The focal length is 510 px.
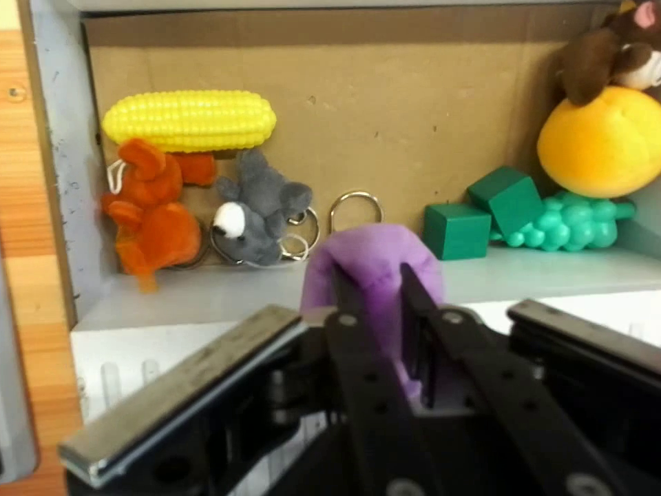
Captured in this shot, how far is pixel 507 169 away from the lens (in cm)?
32.7

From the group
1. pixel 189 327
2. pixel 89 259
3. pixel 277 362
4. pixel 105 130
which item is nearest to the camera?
pixel 277 362

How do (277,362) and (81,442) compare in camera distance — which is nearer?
(81,442)

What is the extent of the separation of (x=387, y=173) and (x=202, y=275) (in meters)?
0.133

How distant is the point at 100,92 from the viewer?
0.281 metres

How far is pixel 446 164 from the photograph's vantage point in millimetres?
330

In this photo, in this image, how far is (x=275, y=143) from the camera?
12.20 inches

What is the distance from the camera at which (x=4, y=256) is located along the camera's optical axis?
201 millimetres

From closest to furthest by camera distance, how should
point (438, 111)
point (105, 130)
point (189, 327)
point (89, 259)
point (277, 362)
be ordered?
point (277, 362), point (189, 327), point (89, 259), point (105, 130), point (438, 111)

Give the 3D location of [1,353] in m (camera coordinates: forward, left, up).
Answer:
(0.197, 0.134, -0.043)

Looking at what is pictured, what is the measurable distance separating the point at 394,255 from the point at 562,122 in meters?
0.188

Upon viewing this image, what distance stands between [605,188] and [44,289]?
294 millimetres

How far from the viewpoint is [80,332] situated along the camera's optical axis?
213mm

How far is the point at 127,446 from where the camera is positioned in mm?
81

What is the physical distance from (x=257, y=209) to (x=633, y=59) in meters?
0.215

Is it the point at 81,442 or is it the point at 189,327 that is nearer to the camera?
the point at 81,442

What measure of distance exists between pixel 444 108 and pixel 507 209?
0.242 feet

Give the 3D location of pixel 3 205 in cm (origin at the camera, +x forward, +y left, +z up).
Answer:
(19.7, 13.3, 1.7)

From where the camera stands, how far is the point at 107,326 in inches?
8.51

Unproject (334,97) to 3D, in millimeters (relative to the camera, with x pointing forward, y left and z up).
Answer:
(309, -2, 92)

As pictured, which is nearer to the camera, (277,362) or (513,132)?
(277,362)

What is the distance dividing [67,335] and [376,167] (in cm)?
20.2

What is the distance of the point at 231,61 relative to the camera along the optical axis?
0.294 meters
